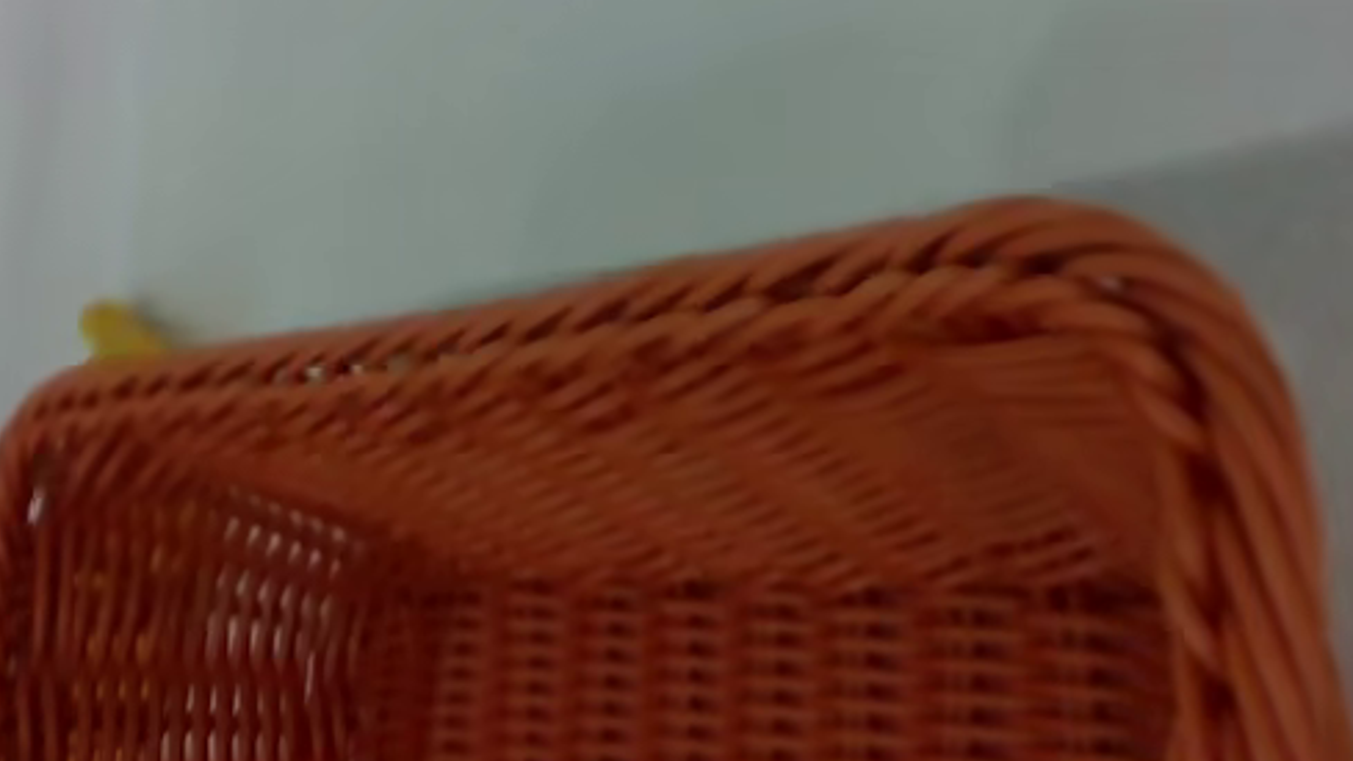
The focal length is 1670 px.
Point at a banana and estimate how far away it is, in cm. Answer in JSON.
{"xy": [117, 327], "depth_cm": 46.4}
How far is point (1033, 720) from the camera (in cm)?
28.7
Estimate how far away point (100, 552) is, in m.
0.334
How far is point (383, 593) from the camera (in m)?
0.377
